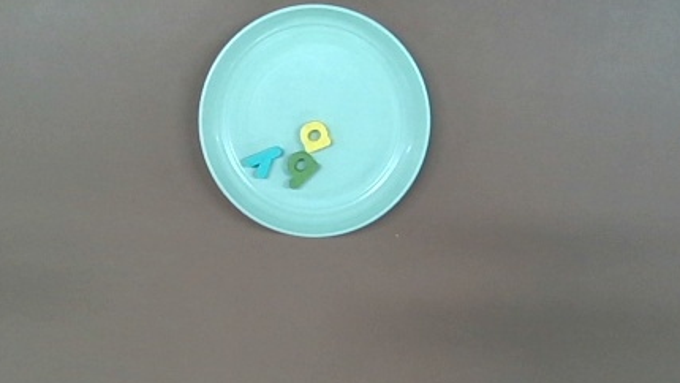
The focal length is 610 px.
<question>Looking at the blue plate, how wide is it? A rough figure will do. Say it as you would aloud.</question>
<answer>one hundred ninety-seven millimetres</answer>
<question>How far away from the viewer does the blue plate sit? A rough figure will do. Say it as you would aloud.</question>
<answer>five hundred thirty-three millimetres</answer>
